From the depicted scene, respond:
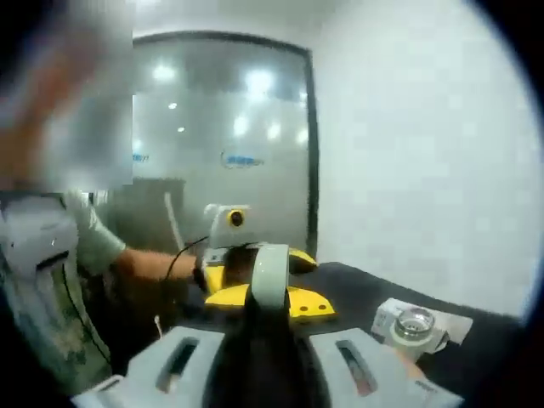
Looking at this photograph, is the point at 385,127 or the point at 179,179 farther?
the point at 179,179

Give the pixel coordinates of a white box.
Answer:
(446, 323)

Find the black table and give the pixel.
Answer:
(357, 285)

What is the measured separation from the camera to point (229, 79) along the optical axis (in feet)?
3.09

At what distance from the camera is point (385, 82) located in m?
0.52

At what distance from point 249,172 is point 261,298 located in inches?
36.21

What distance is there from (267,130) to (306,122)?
0.29 m

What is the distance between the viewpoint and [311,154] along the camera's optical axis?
3.587 feet

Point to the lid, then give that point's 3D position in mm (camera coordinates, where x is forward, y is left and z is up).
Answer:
(270, 276), at (110, 0, -48)

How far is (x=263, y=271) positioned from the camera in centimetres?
11.2

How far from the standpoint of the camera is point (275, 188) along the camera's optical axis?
1034 mm

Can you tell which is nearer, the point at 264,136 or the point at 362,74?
the point at 362,74

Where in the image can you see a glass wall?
(238,144)

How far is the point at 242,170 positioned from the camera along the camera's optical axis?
0.98 metres

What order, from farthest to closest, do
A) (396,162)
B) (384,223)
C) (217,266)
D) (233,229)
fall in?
(384,223) → (396,162) → (233,229) → (217,266)

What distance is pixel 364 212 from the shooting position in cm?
71.5

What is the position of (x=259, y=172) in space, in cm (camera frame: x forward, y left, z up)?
(100.6, 6.0, 17.0)

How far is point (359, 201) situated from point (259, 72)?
1.04m

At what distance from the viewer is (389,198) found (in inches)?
22.88

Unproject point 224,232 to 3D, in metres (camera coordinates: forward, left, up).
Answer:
(0.261, 0.068, -0.044)

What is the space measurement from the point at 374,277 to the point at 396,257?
134mm
